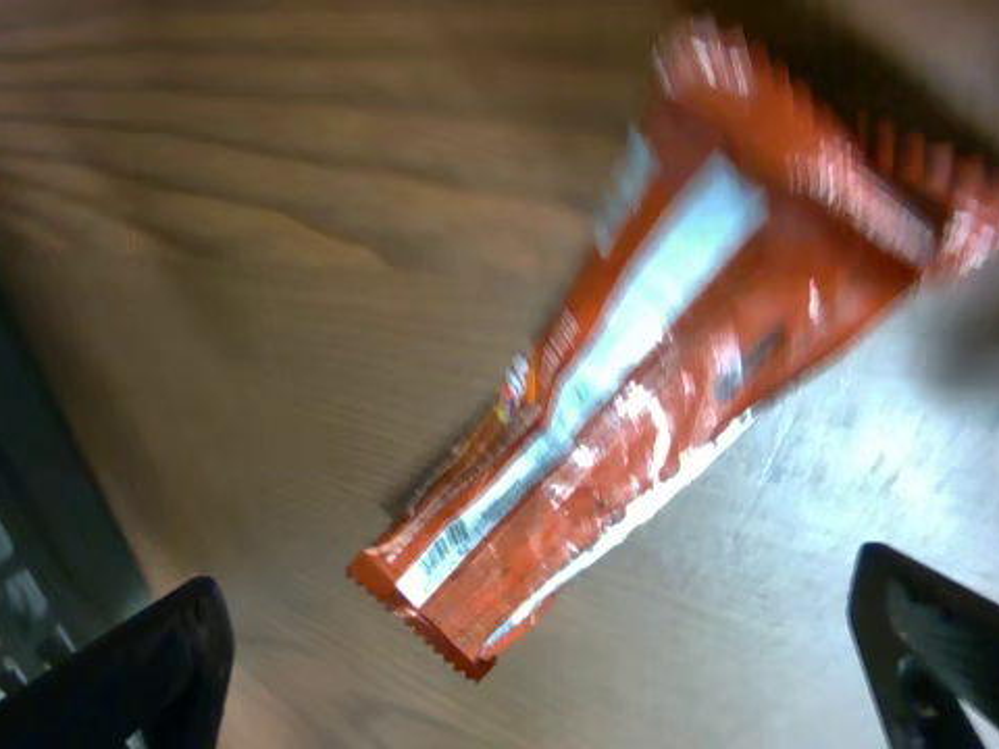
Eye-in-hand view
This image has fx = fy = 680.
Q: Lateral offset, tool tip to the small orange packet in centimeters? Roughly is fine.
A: Right: 4 centimeters.
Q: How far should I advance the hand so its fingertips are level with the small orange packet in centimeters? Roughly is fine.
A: ~2 centimeters.
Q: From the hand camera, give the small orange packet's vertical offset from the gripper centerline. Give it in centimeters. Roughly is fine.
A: Up: 5 centimeters.
